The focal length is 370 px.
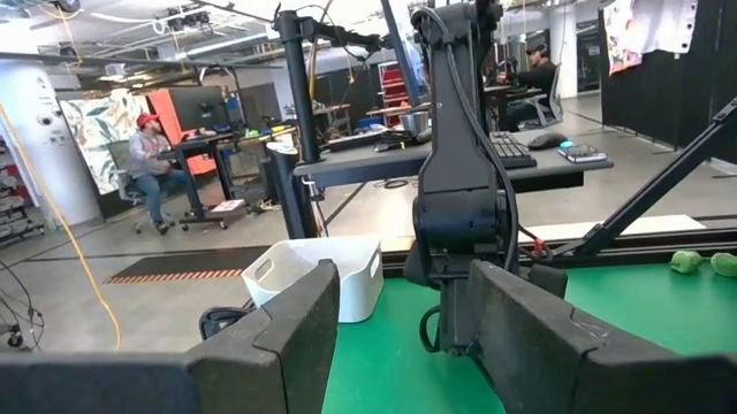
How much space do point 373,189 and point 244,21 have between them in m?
3.010

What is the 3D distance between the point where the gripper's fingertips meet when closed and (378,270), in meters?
0.463

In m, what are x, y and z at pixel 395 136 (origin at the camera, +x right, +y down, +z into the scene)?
(0.069, -0.216, 1.084)

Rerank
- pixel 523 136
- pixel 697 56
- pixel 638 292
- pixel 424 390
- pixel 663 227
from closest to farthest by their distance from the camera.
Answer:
1. pixel 424 390
2. pixel 638 292
3. pixel 663 227
4. pixel 523 136
5. pixel 697 56

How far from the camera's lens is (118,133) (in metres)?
5.167

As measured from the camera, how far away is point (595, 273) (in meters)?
0.539

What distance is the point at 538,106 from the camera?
4286 millimetres

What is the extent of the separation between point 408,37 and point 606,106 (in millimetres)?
5362

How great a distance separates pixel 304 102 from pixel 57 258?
14.871ft

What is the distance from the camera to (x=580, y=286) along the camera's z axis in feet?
1.689

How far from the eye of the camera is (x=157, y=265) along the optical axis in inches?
132.52

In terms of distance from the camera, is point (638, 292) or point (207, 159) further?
point (207, 159)

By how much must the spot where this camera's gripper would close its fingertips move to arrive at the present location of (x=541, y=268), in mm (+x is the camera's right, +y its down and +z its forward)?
(178, 46, 302)

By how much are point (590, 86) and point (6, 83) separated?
7.348 metres

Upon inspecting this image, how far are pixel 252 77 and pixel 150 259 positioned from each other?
2.945m

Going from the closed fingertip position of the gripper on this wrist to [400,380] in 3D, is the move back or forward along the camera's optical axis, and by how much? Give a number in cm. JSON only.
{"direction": "forward", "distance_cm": 29.7}

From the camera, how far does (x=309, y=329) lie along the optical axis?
0.241 ft

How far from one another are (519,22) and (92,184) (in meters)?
6.047

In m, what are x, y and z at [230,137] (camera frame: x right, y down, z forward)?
(-1.671, -0.866, 4.404)

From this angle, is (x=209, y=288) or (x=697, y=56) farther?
(x=697, y=56)

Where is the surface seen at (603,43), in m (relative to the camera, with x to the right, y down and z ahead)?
(3.098, -2.235, 4.918)

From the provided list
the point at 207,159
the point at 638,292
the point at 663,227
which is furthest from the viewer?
the point at 207,159

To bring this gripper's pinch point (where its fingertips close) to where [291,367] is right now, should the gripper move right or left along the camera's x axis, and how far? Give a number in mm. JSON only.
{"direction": "left", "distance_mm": 24}

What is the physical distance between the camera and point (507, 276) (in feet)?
0.303

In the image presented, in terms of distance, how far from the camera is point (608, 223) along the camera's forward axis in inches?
21.47

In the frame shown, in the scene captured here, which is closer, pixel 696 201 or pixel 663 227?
pixel 663 227

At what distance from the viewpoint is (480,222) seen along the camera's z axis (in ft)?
0.928
